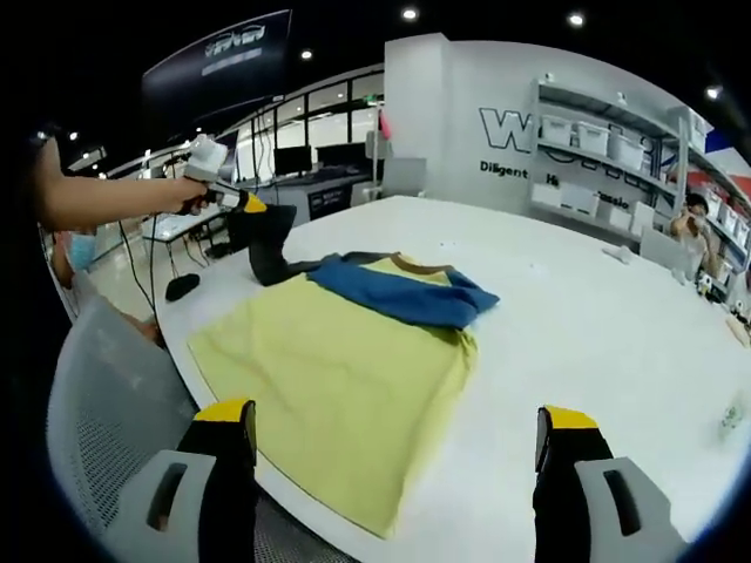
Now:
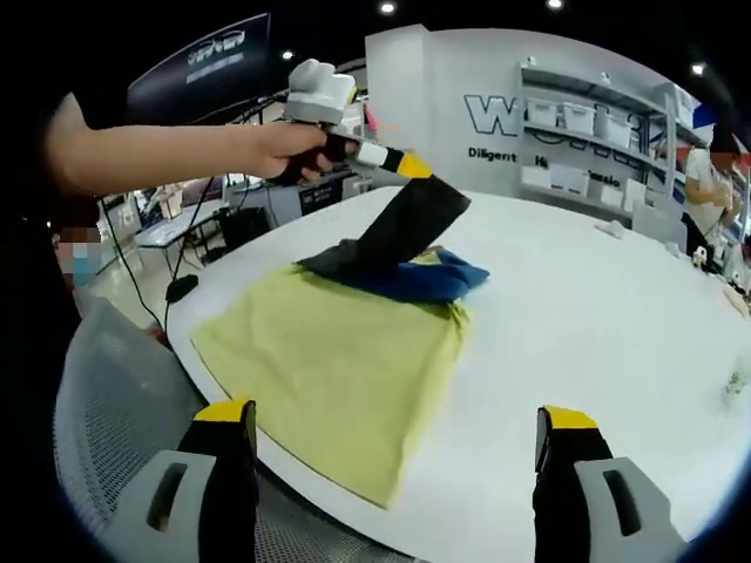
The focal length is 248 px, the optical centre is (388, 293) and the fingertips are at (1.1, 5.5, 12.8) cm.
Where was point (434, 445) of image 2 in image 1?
[438, 479]
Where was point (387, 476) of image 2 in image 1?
[387, 508]
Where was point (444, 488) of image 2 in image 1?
[444, 520]
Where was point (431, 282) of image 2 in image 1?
[439, 304]
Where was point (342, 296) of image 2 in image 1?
[345, 311]
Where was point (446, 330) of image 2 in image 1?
[453, 357]
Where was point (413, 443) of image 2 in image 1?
[415, 476]
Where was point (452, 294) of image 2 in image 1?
[461, 320]
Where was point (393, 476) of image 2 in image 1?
[392, 508]
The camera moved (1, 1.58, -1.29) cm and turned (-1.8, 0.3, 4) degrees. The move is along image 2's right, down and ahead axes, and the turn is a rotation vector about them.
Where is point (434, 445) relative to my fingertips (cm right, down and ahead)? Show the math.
Match in image 1: (438, 479)
Lens distortion: too large to triangulate
Depth ~ 17.8 cm
Right of the camera ~ 3.9 cm
Down from the camera ~ 12.8 cm
Offset = (right, down, depth) - fingertips = (3.9, 12.8, 17.8) - (1.1, 5.5, 12.8) = (2.8, 7.3, 5.0) cm
Between the fingers? no
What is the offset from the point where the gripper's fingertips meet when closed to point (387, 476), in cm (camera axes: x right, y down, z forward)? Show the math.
Match in image 1: (387, 508)
Lens distortion: too large to triangulate
Depth ~ 15.6 cm
Right of the camera ~ -0.1 cm
Down from the camera ~ 14.5 cm
Offset = (right, down, depth) - fingertips = (-0.1, 14.5, 15.6) - (1.1, 5.5, 12.8) = (-1.2, 9.0, 2.8) cm
Between the fingers? no
